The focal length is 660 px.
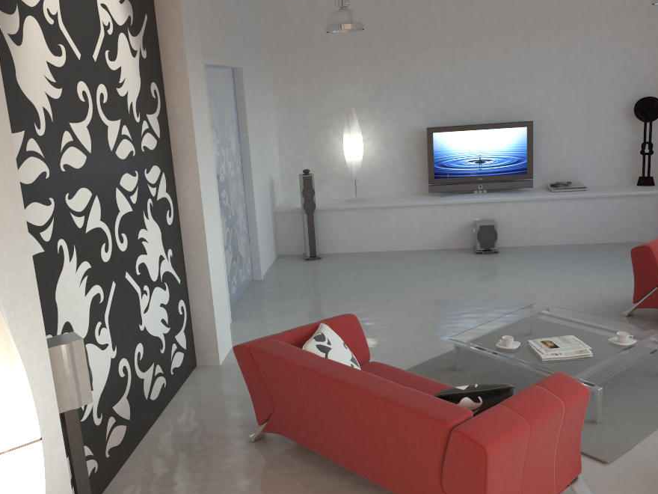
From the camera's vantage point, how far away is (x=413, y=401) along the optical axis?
3071mm

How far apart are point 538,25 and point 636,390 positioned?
5551 mm

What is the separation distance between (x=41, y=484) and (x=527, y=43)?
807cm

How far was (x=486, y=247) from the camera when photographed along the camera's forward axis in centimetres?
839

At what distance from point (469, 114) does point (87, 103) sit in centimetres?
620

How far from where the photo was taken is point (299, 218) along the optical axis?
351 inches

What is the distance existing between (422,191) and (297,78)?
2.32 m

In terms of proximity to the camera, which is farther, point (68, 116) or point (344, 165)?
point (344, 165)

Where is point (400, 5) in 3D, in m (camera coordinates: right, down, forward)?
(0.94, -3.17, 8.71)

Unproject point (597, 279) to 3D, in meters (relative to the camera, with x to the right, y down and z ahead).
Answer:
(2.84, 0.34, 7.10)

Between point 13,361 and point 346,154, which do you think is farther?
point 346,154

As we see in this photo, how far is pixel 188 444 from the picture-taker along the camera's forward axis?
4262mm

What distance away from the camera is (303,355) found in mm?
3682

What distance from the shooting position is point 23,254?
9.01ft

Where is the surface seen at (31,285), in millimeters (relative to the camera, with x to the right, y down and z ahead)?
(-1270, 165, 2799)

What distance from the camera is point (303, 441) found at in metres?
3.83

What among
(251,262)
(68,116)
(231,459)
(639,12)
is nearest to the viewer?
(68,116)

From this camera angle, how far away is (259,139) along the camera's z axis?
26.9 feet

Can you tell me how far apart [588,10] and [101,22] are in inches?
263

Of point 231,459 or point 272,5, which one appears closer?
point 231,459

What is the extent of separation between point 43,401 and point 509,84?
7.50 m

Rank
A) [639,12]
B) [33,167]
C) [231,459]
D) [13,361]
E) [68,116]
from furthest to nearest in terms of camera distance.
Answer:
1. [639,12]
2. [231,459]
3. [68,116]
4. [33,167]
5. [13,361]

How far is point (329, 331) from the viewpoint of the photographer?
13.6ft
